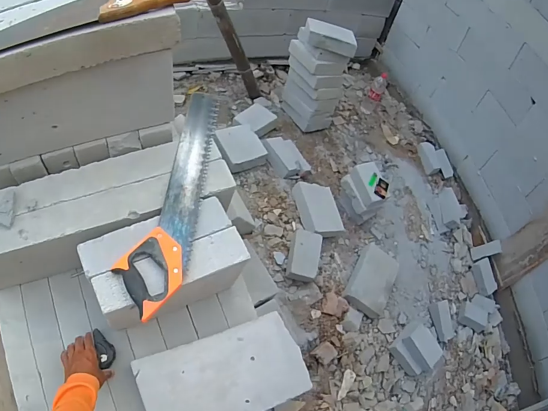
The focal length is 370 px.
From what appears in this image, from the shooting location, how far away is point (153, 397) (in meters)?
0.63

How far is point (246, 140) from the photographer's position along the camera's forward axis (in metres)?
1.81

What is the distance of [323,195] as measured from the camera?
1.74 m

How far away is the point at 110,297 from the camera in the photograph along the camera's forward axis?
0.59m

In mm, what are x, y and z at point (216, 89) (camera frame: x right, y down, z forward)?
(-329, -711, 2180)

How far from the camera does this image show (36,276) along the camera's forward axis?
727 millimetres

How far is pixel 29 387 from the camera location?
612 millimetres

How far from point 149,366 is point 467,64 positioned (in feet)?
7.56

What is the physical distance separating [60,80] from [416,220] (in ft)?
6.47

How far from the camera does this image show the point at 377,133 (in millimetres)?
2328

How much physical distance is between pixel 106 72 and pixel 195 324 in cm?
58.3

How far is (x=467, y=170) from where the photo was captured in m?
2.15

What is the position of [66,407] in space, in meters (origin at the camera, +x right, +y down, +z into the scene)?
(-0.290, 0.315, 0.433)

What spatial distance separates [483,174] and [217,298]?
193.8 cm

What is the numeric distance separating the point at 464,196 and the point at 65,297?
229.1 centimetres

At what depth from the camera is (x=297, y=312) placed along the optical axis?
1.48 m

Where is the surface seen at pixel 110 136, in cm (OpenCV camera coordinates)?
(-34.4, -15.1, 72.4)

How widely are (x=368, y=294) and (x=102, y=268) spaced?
129.5cm
